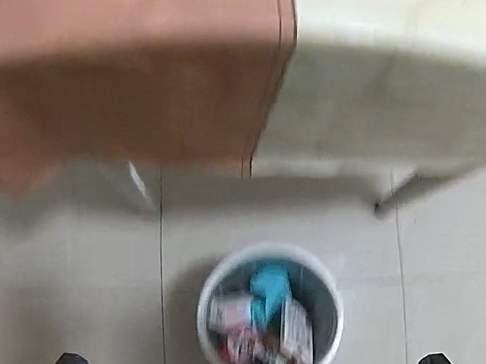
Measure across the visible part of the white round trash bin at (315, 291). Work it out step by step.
Real span ≈ 25.0 cm
Edge pixels: (197, 304), (342, 324)
Apparent span = √((342 - 197)² + (324 - 304)²) = 146 px
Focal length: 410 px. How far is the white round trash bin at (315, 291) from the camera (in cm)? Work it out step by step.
Distance from the camera = focal length × real span / apparent span = 410 × 25.0 / 146 = 70.2 cm
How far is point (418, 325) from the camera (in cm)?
99.5
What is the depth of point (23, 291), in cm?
90.1
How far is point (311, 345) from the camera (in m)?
0.72
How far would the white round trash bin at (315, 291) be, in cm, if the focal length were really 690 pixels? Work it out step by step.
Distance from the camera = focal length × real span / apparent span = 690 × 25.0 / 146 = 118.2 cm
